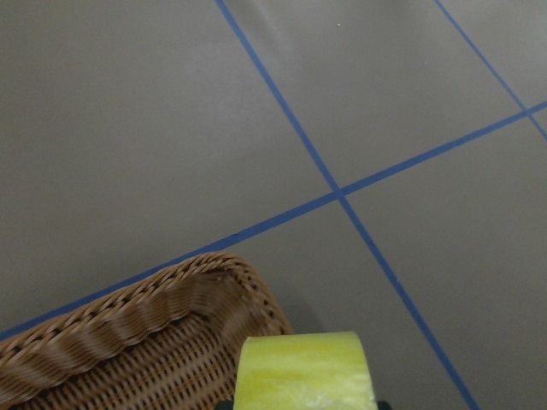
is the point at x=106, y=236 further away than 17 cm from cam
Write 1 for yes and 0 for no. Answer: 1
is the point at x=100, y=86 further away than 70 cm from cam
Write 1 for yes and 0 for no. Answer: 0
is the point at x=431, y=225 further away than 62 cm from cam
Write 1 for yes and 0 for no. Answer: 0
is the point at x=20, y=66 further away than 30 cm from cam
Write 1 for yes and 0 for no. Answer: 1
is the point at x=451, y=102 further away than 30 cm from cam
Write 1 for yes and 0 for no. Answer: 1
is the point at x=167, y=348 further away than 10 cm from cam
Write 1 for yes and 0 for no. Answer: 1
